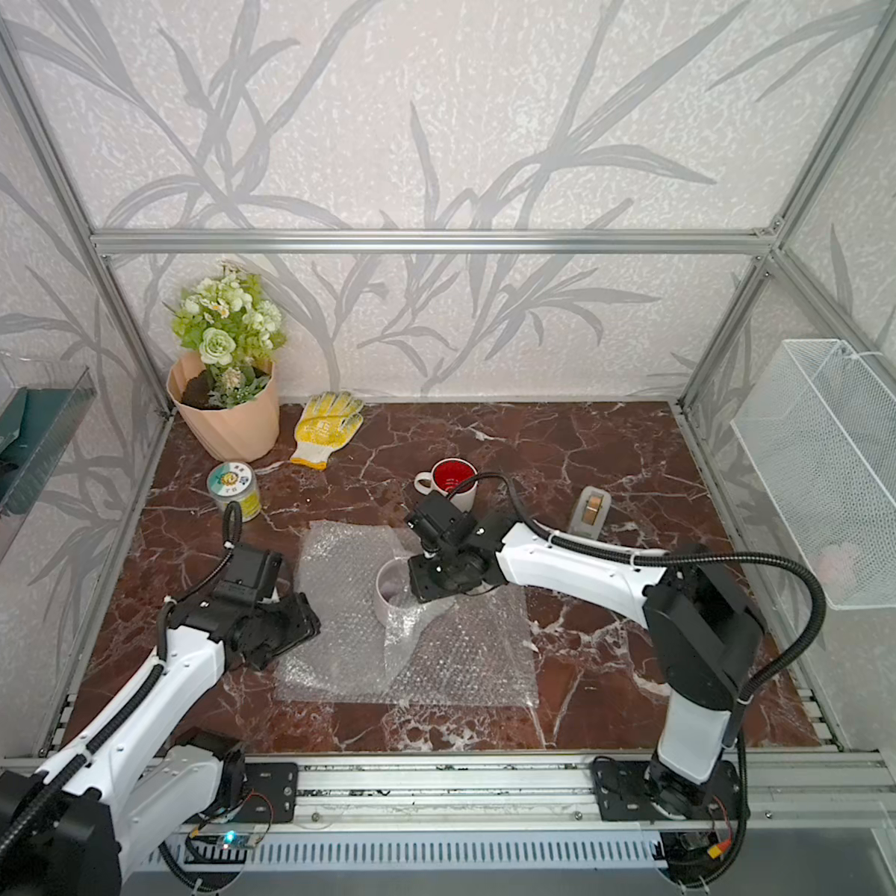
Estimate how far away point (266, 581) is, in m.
0.686
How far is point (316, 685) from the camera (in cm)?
81.7
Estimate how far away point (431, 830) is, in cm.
73.0
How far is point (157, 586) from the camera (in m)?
0.950
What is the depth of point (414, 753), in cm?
79.4
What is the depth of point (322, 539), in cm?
97.8
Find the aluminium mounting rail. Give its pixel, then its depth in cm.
(797, 789), 76.6 cm
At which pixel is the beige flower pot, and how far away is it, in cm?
(248, 428), 100.2 cm
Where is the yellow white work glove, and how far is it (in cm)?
(328, 421), 117.7 cm
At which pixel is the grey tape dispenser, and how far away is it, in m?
(593, 503), 0.994 m
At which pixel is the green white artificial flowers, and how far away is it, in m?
(236, 336), 0.963 m
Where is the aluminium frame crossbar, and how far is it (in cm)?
(754, 242), 95.4 cm
